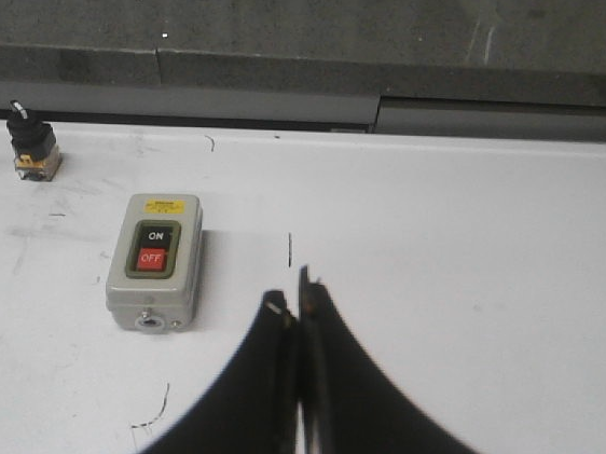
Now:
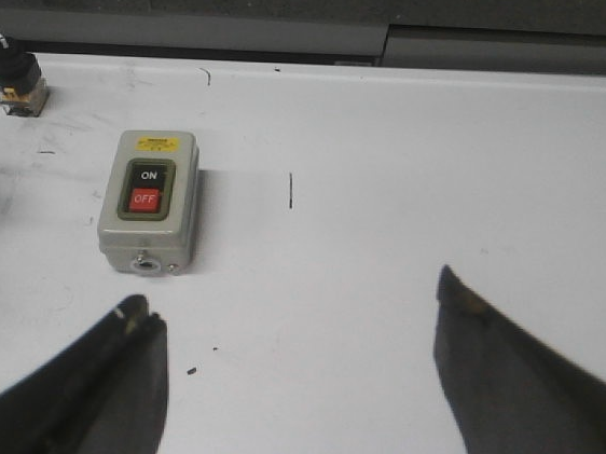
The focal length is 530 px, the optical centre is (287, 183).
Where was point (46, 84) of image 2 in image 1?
[60, 151]
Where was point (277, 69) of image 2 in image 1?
[277, 136]
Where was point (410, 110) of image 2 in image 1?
[402, 174]
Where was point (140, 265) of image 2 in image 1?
[145, 323]
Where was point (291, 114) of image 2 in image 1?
[290, 178]
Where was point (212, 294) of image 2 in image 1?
[214, 352]
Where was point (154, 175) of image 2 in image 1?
[161, 235]
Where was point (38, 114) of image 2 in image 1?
[51, 179]
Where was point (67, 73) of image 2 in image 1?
[79, 141]
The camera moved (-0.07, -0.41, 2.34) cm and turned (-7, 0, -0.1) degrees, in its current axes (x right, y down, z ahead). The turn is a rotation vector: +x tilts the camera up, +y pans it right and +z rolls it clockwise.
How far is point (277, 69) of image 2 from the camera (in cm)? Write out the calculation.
In image 1: (277, 136)
Lens distortion: small
Corrected for the turn = (277, 136) rotated by (7, 0, 0.1) degrees = (277, 70)
Parallax in y = 70 - 69 = 1 px, too small to triangulate
Depth ~ 52.9 cm
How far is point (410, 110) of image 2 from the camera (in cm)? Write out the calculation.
In image 1: (402, 174)
Lens distortion: small
Corrected for the turn = (402, 174) rotated by (7, 0, 0.1) degrees = (403, 109)
Parallax in x = 403 - 410 = -7 px, too small to triangulate
Depth ~ 50.4 cm
